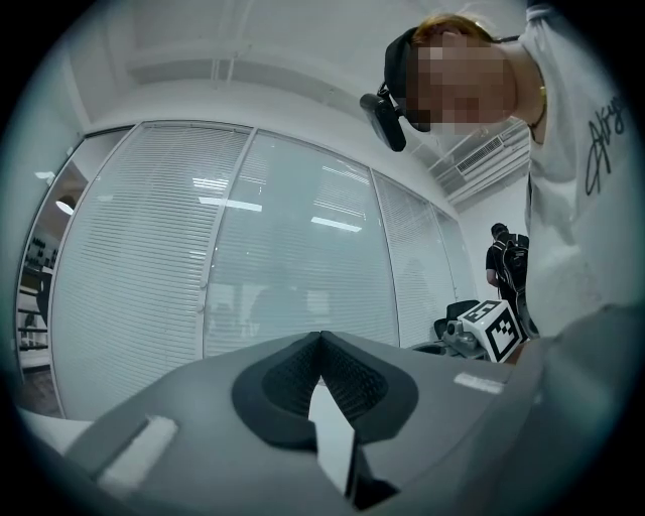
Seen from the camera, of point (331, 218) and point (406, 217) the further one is point (406, 217).
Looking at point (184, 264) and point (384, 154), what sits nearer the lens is point (184, 264).
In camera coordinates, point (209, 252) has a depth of 1.9 feet.
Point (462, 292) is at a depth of 4.8 feet.
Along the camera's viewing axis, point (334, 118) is 4.8 feet out.
